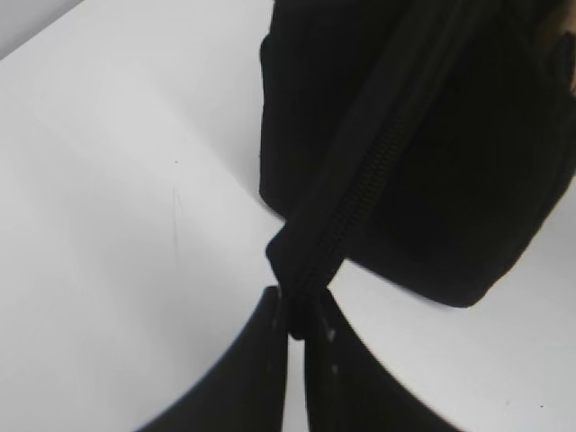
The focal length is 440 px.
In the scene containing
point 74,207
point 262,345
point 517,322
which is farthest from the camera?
point 74,207

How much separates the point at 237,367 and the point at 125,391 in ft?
0.78

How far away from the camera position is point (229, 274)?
0.970 ft

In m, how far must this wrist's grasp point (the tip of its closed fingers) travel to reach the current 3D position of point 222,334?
0.18

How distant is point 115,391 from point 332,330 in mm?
241

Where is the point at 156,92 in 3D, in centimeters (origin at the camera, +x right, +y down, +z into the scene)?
(-10.7, -8.9, 35.4)

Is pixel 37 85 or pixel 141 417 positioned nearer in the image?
pixel 141 417

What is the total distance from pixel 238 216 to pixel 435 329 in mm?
146

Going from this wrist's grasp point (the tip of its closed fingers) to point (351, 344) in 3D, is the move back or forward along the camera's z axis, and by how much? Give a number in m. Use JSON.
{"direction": "back", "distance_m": 0.031}

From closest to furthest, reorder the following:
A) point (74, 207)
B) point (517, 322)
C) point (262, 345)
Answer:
point (262, 345) < point (517, 322) < point (74, 207)

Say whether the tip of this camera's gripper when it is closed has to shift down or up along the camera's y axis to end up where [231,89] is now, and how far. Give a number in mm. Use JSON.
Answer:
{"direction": "up", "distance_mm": 123}

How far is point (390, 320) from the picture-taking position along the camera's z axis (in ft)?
0.90

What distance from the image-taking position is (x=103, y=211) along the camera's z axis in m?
0.32

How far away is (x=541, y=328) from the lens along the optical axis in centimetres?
26.1

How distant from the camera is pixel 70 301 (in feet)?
1.00

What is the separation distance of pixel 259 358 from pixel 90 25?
0.39 m

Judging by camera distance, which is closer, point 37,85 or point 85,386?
point 85,386

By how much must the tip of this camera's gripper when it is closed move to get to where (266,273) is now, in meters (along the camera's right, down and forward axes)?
(-0.018, 0.014, 0.172)

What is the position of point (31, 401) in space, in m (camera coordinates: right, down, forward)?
(-0.166, 0.127, 0.284)

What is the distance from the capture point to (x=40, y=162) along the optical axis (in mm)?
346

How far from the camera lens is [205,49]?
36.6cm

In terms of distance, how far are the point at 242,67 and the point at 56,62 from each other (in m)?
0.16

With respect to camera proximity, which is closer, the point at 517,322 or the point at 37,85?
the point at 517,322

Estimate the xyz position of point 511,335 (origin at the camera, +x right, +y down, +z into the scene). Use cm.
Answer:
(13.0, 7.7, 26.2)

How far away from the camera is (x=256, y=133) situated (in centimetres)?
33.3

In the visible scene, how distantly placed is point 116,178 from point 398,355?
233 millimetres

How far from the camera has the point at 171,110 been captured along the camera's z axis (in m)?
0.35
